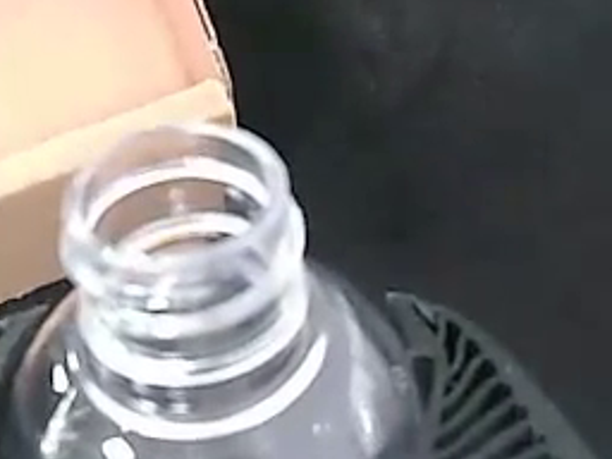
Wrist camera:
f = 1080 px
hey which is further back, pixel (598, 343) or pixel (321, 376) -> Pixel (598, 343).
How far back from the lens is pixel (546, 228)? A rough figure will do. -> 24 cm.
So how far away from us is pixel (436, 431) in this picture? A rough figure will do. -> 11 cm.
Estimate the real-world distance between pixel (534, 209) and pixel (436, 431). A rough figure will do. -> 14 cm.
